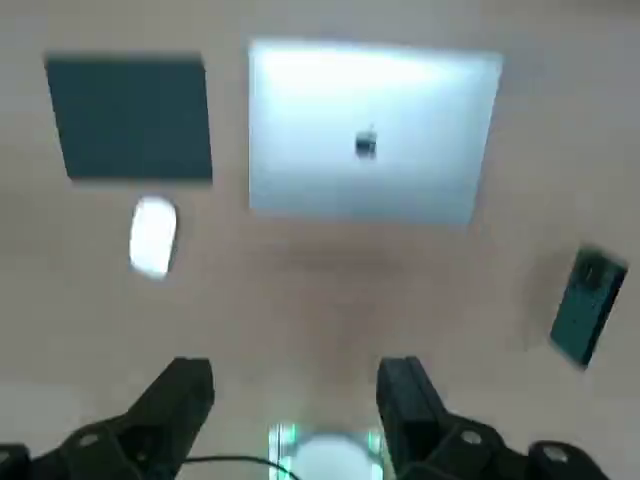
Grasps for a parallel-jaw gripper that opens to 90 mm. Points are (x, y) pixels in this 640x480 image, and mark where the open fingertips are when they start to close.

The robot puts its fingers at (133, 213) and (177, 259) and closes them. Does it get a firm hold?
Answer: Yes

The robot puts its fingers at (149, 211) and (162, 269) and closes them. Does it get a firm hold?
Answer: No

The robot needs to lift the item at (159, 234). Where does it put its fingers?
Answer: [[128, 228], [182, 244]]

